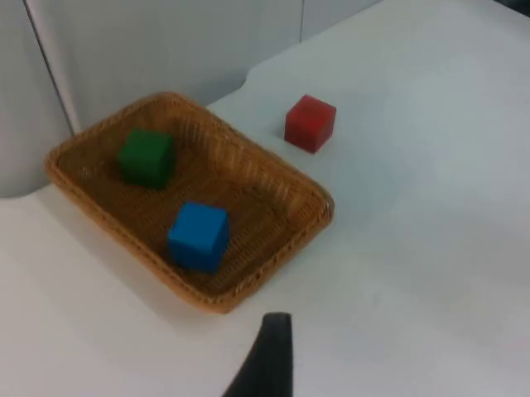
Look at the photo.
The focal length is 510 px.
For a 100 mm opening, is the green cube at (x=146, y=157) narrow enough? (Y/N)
Y.
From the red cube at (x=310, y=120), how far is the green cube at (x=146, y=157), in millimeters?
214
